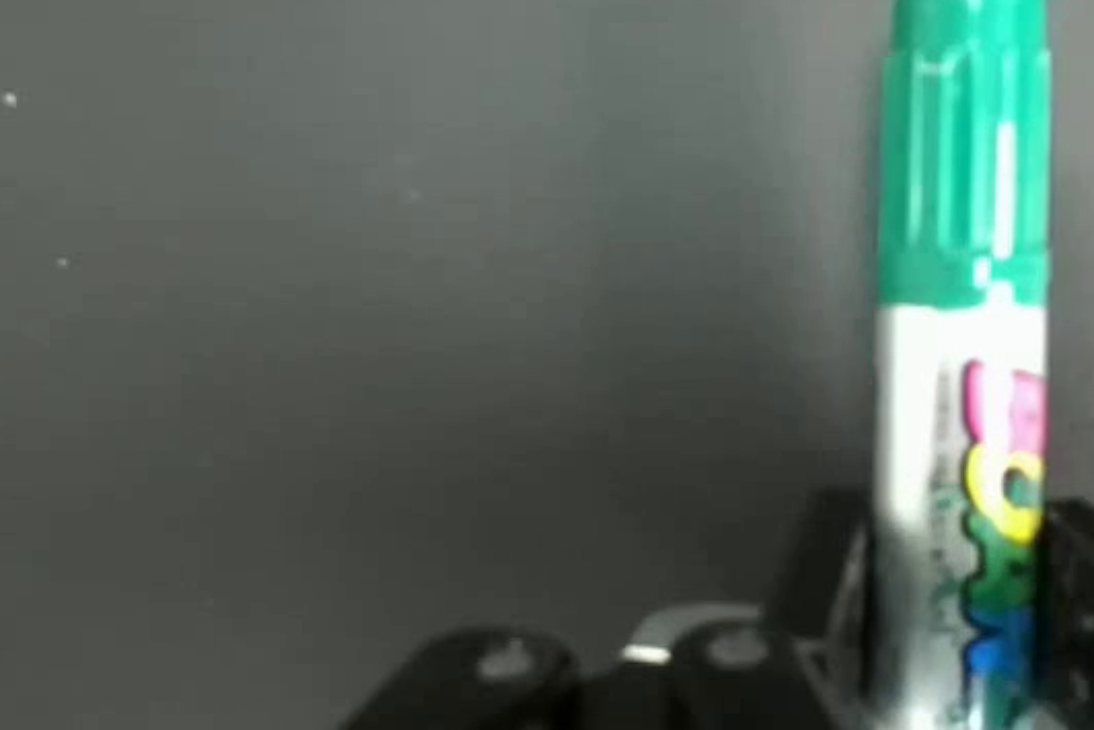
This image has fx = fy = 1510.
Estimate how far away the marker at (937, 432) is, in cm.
14.6
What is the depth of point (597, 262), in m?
0.186
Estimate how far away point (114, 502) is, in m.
0.197
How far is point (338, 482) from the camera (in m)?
0.193
